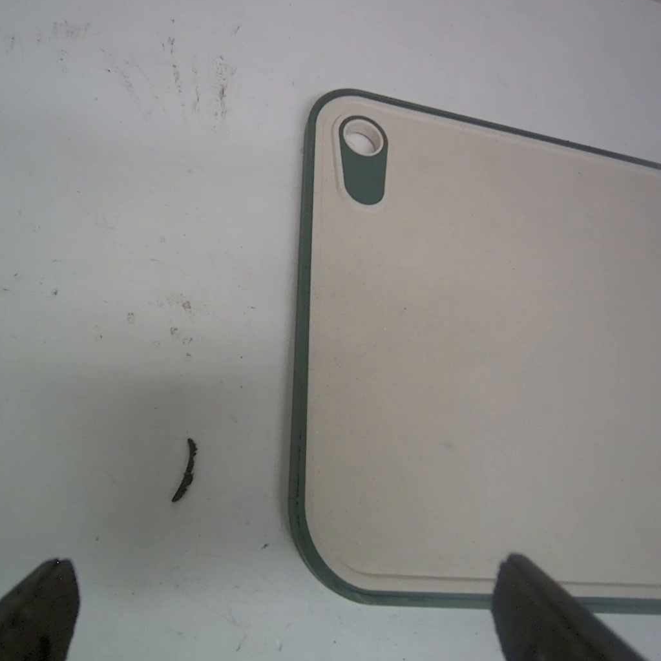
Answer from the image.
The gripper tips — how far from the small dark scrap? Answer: ~0.106 m.
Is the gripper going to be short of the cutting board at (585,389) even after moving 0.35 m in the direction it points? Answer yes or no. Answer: No.
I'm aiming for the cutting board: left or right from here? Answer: Right.
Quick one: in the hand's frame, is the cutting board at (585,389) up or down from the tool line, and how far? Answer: Down by 0.052 m.
